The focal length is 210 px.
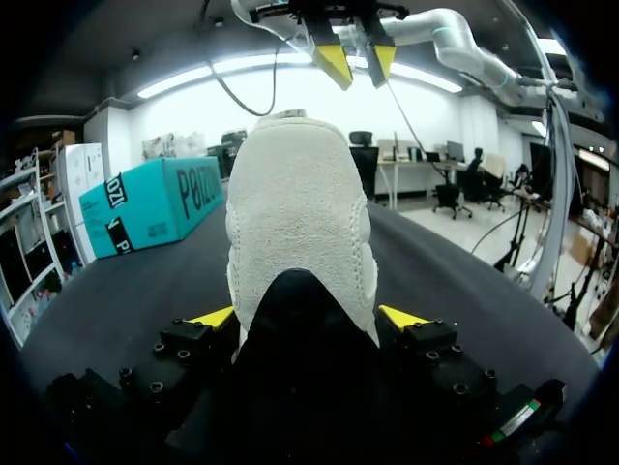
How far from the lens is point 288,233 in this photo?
73 millimetres

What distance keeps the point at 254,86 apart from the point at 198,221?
315.7cm

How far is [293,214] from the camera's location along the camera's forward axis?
0.073m

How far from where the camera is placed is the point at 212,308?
156 mm

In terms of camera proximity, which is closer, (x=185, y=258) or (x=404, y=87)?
(x=185, y=258)

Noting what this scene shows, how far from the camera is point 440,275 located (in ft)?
0.548

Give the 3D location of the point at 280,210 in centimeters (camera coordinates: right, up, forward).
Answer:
(-1.1, 1.0, 7.4)

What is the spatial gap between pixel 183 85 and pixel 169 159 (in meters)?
3.590

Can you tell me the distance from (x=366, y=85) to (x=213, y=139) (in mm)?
2696

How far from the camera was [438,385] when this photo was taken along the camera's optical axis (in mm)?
41

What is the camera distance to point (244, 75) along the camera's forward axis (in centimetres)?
236.1

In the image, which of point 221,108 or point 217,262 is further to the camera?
point 221,108

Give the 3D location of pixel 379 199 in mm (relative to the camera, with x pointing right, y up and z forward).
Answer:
(1220, 677, 3391)

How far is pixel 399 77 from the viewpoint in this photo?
2.709m

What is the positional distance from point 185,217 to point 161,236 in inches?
2.57

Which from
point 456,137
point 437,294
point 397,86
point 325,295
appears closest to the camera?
point 325,295

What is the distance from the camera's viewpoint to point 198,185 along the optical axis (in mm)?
436

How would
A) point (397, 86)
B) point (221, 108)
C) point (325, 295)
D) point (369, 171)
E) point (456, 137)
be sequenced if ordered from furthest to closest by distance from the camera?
point (456, 137) > point (397, 86) > point (221, 108) > point (369, 171) > point (325, 295)

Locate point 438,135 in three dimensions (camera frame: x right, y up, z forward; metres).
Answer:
(2.650, 2.112, 3.205)

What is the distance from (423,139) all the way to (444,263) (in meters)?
4.124

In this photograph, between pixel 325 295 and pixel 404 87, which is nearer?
pixel 325 295

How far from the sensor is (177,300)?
0.165 meters

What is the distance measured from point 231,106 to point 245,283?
11.173 ft
